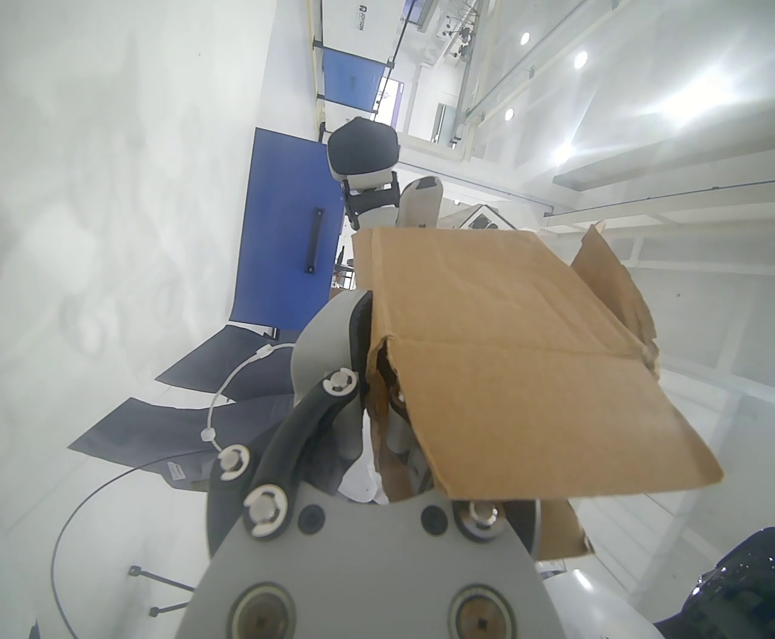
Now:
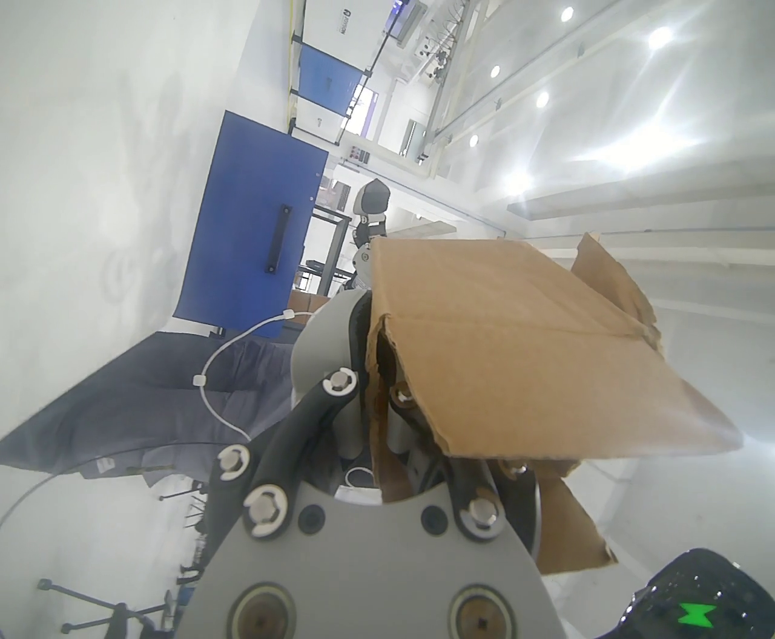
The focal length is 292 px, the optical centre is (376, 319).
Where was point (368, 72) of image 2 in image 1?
[390, 64]
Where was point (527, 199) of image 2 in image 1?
[574, 169]
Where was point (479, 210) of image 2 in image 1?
[521, 187]
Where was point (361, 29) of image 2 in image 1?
[378, 22]
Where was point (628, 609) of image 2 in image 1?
[695, 590]
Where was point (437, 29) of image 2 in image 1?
[457, 6]
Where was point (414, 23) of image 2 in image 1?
[433, 5]
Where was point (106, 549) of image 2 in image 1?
[188, 537]
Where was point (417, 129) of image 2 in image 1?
[447, 112]
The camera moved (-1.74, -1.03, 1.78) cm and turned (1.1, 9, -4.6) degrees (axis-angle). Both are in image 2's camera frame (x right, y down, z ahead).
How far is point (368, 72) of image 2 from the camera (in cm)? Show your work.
Match in image 1: (390, 64)
Lens distortion: too large to triangulate
Depth by eye: about 395.2 cm
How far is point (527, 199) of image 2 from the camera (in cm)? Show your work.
Match in image 1: (574, 169)
Lens distortion: too large to triangulate
Depth by eye: about 544.8 cm
